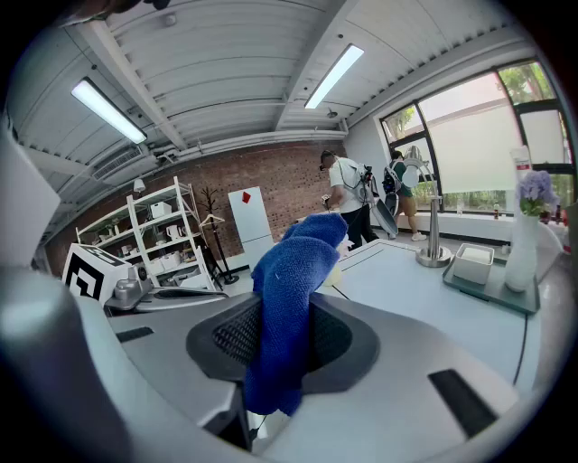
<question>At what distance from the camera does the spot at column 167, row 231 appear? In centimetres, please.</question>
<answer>196.4cm</answer>
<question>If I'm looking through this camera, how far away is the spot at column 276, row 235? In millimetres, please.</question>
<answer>2963mm</answer>
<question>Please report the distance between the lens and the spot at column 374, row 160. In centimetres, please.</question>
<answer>262.9cm</answer>
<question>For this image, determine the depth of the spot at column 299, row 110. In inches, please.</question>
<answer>88.0in</answer>
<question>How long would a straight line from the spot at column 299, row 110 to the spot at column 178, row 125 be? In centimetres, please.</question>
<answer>225.6cm</answer>
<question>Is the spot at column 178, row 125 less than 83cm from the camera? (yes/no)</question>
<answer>no</answer>
